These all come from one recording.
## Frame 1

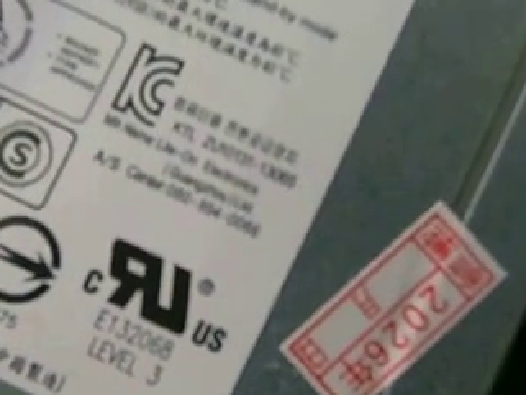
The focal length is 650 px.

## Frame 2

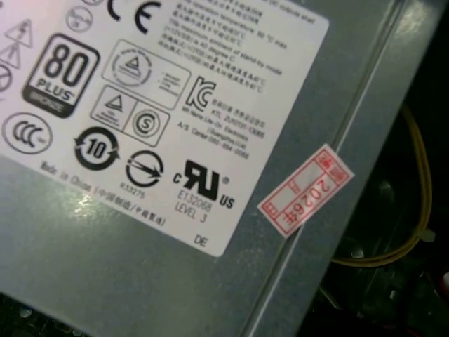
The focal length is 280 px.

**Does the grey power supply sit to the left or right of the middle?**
right

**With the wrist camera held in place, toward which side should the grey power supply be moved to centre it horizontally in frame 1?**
left

